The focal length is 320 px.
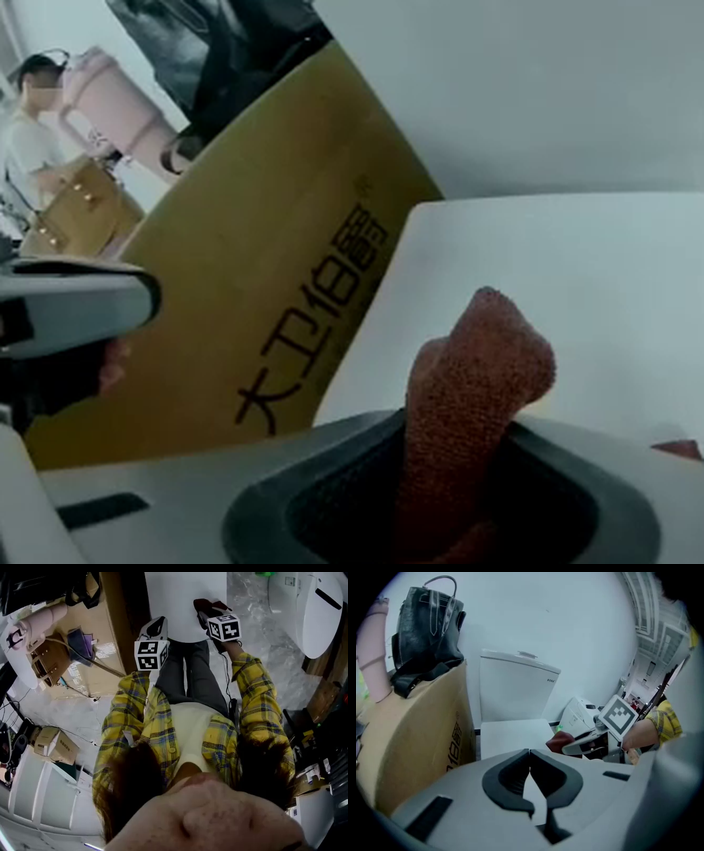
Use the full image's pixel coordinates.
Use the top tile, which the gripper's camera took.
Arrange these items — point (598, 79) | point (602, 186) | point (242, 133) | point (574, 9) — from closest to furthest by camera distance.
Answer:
1. point (574, 9)
2. point (598, 79)
3. point (602, 186)
4. point (242, 133)

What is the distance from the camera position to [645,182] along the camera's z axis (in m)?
0.195

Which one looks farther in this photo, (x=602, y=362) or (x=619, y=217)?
(x=619, y=217)

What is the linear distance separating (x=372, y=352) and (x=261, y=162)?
0.253 m

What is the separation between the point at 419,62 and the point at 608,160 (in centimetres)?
20.2

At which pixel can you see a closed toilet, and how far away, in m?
[608,262], 0.190 m

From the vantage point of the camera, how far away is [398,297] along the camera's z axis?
344mm

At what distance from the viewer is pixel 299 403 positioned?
441mm

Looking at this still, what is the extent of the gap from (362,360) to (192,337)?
0.191 meters

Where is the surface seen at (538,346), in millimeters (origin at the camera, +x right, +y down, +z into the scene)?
(57, 22, 87)

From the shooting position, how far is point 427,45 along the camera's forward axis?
0.230m

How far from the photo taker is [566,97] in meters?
0.189

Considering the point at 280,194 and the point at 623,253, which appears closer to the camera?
the point at 623,253

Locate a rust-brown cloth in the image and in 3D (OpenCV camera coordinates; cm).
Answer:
(467,390), at (3.2, 3.2, 8.6)

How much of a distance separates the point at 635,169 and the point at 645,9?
14.3cm

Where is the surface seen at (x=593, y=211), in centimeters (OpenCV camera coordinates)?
(20.3, -5.9, 21.3)

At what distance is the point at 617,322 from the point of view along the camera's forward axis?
17.1 centimetres

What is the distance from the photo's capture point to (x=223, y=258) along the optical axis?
0.368m

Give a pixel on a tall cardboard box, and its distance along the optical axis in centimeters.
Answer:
(259, 284), 39.9 centimeters

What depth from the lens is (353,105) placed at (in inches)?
17.05
